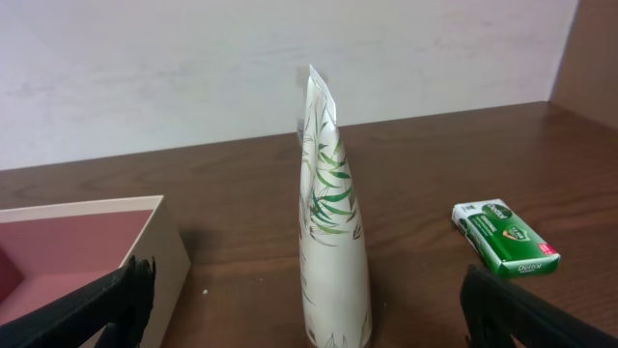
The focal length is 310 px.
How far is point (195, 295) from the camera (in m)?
0.303
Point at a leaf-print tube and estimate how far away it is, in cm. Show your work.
Location: (333, 265)
Edge pixels: (300, 209), (358, 205)
Size in the image = √((358 − 300)² + (209 − 205)²) = 58 px
Real size ≈ 3.2 cm
Depth = focal length × real size ÷ size in the image = 310 × 3.2 ÷ 58 = 17.1 cm
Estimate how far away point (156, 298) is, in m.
0.254
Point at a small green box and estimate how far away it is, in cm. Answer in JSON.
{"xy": [516, 252], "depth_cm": 27.4}
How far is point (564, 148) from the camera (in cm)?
46.4
